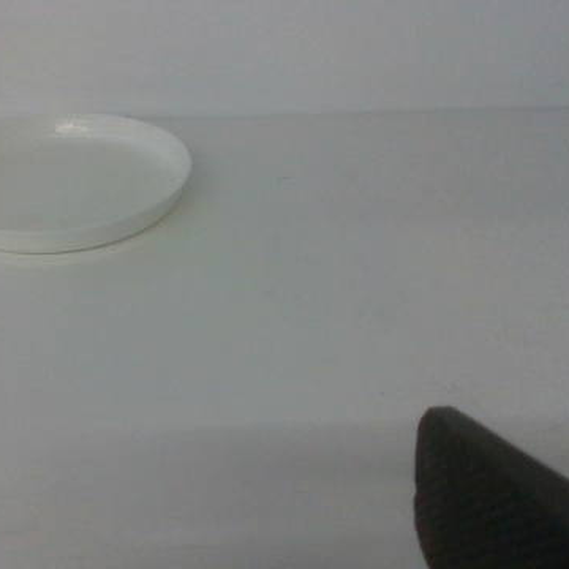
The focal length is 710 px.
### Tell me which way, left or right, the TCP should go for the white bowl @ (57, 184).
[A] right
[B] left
[B]

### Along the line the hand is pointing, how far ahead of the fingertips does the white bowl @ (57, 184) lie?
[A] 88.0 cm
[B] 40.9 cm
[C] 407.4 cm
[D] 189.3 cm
[B]

